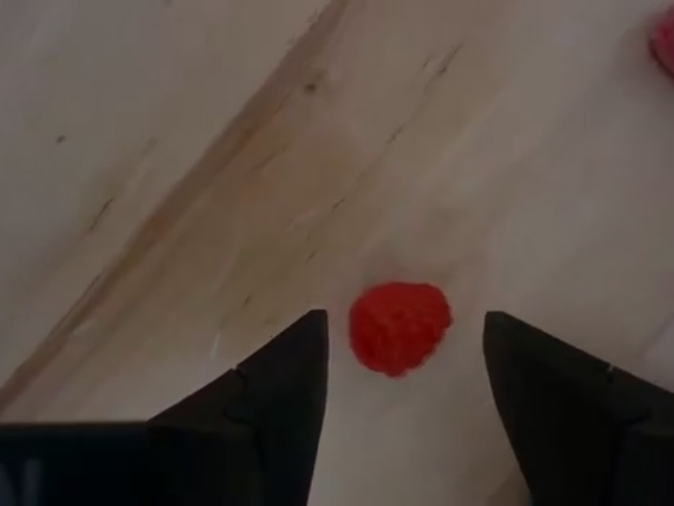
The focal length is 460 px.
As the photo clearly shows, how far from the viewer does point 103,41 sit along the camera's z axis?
110 mm

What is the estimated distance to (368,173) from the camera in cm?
12.0

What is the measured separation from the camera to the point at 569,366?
73 mm

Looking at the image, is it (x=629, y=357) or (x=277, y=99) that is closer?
(x=277, y=99)

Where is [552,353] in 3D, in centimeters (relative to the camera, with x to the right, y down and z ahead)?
(3.9, 1.8, 7.9)

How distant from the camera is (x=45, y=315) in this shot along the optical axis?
0.389ft

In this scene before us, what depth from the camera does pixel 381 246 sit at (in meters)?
0.124

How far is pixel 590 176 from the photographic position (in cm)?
12.6

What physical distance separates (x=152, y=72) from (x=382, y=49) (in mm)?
57

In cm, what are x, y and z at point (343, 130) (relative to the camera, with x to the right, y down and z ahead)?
(0.2, -3.2, 11.8)

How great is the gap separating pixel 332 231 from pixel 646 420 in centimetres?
8.3

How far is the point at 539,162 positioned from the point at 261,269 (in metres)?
0.082

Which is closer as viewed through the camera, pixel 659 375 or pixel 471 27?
pixel 471 27

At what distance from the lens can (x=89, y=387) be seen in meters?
0.123

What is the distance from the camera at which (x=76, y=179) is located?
0.114 metres

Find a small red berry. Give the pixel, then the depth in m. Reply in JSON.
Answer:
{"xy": [399, 326], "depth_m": 0.111}

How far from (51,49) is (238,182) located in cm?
5.1

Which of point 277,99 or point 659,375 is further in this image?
point 659,375
